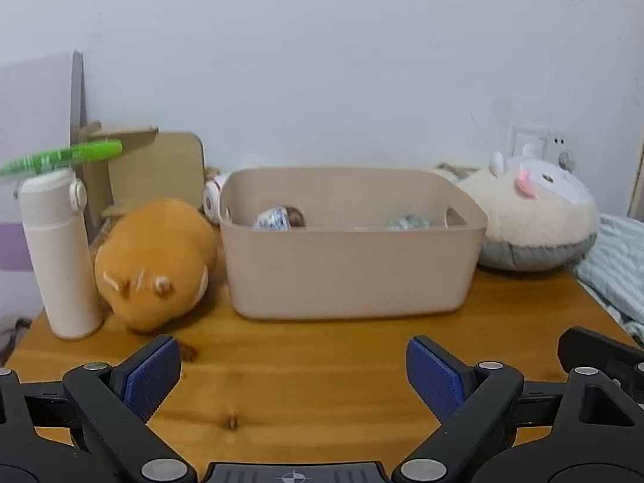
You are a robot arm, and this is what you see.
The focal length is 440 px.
Scanning the photo from the right edge inward, does the cream bottle seen at (58,252) show up later than the orange plush toy?
Answer: yes
Were the orange plush toy exchanged with an item placed at the very middle of the picture, in which direction, right or left, would the item be carried?
Answer: left
Which way, right or left, would the cream plush travel in the picture if someone kicked it straight at the cream bottle seen at (58,252)?
Answer: left
